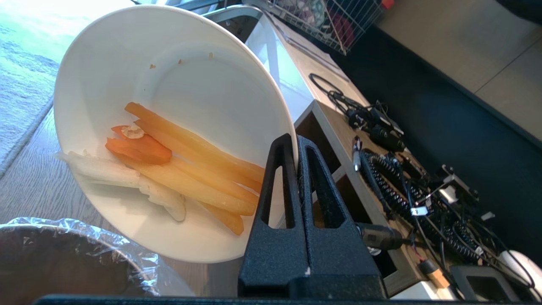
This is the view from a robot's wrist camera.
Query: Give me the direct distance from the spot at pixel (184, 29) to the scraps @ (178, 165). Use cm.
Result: 7.0 cm
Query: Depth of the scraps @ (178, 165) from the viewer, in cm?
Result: 15.1 cm
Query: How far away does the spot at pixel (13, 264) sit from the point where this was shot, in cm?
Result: 21.1 cm
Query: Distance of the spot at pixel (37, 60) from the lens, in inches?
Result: 22.0 in
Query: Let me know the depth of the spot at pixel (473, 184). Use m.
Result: 0.678 m
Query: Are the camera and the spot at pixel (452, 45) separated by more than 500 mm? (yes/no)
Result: Yes
